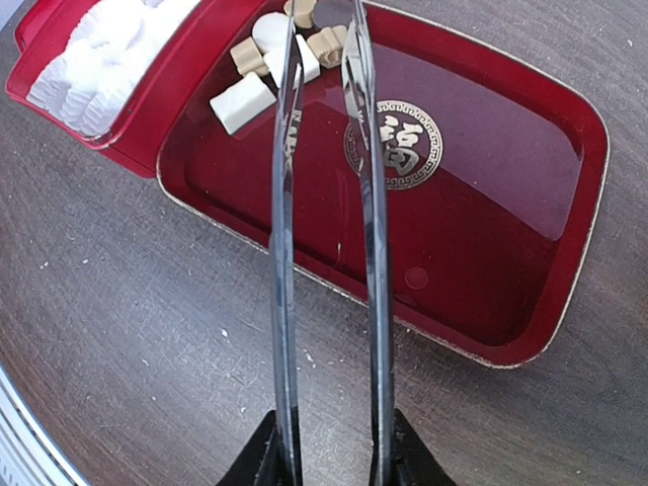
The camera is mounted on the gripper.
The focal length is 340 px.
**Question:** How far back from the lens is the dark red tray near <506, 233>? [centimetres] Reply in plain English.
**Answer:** The distance between the lens and the dark red tray near <506, 233> is 17.0 cm.

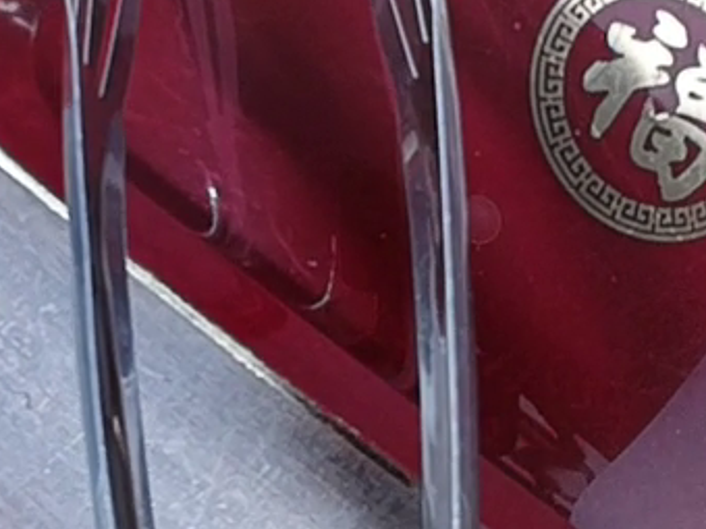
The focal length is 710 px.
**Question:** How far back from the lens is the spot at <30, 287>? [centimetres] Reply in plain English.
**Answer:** The distance between the lens and the spot at <30, 287> is 13.7 cm.

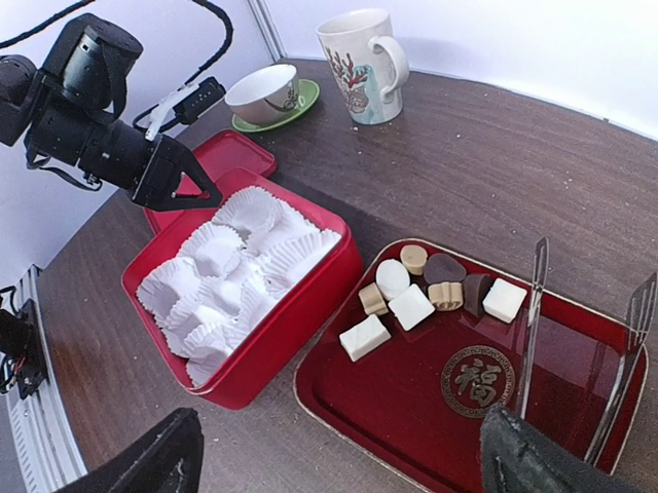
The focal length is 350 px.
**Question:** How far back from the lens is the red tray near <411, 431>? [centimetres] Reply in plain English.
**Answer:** The distance between the lens and the red tray near <411, 431> is 21.9 cm.

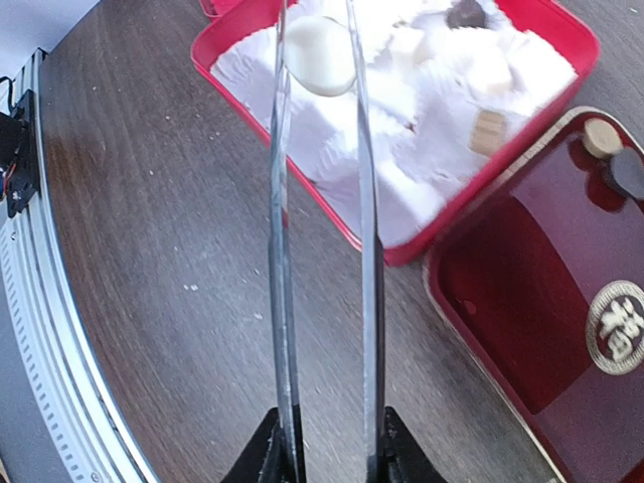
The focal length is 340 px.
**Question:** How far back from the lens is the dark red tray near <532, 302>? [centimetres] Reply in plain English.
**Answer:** The distance between the lens and the dark red tray near <532, 302> is 16.6 cm.

